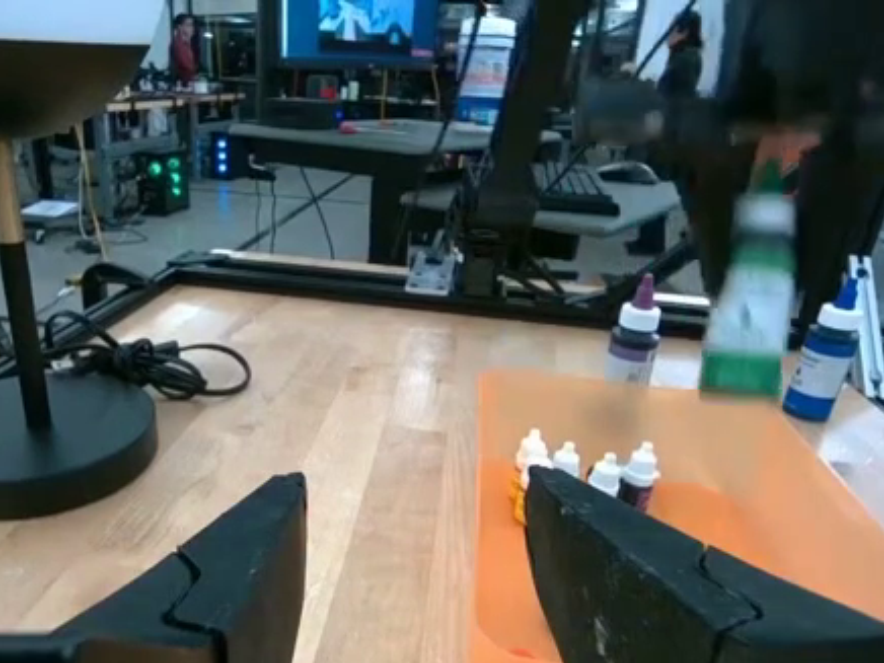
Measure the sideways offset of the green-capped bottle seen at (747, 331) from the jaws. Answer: 0.177m right.
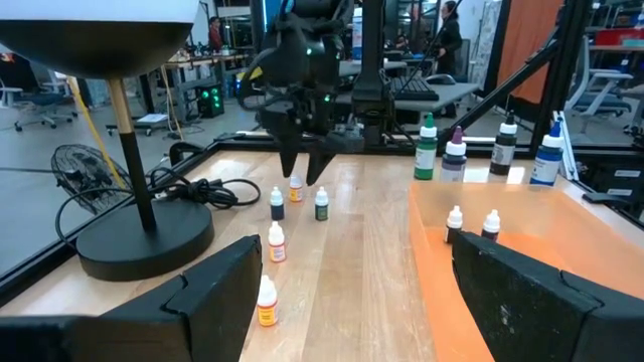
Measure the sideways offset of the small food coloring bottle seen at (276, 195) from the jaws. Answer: 0.079m left.
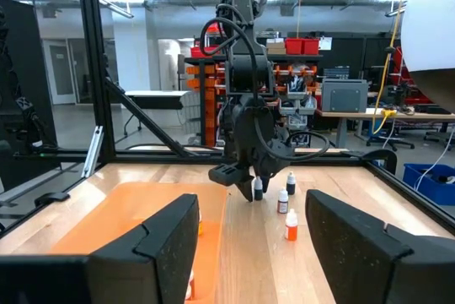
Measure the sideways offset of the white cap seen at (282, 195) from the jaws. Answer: 0.092m right.
